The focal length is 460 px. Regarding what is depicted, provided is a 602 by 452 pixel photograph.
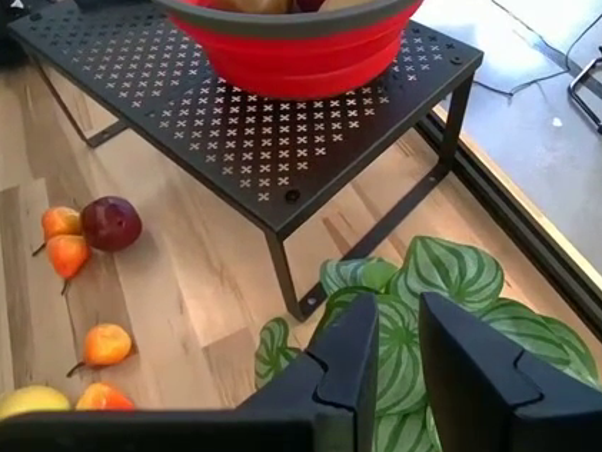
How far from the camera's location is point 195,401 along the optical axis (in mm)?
347

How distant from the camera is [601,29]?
193.7cm

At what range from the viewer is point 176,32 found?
1.269 ft

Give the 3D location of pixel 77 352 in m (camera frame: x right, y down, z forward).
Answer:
(-0.170, 0.098, 0.380)

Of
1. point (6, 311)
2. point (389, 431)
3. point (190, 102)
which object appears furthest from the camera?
point (6, 311)

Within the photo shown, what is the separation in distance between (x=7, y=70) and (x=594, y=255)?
4.722 ft

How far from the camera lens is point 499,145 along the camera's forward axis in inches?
62.60

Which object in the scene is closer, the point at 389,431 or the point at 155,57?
the point at 389,431

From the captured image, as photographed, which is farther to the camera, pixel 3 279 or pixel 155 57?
pixel 3 279

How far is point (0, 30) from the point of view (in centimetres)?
59.7

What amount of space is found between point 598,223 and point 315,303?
1.343 m

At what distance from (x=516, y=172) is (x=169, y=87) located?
4.704 feet

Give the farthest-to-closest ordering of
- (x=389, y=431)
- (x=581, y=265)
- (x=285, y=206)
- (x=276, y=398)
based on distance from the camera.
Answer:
1. (x=581, y=265)
2. (x=285, y=206)
3. (x=389, y=431)
4. (x=276, y=398)

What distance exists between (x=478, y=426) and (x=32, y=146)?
56.5 centimetres

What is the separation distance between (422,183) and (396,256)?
0.290 ft

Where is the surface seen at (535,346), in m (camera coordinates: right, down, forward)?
(0.110, 0.057, 0.205)

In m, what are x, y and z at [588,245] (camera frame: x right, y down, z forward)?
(0.880, 0.059, 1.311)

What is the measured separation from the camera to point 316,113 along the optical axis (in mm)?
312

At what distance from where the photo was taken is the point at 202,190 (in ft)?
1.530

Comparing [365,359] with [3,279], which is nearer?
[365,359]

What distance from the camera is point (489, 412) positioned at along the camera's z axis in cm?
6.1

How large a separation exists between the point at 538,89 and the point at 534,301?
1.695 meters

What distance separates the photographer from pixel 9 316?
1.334 feet
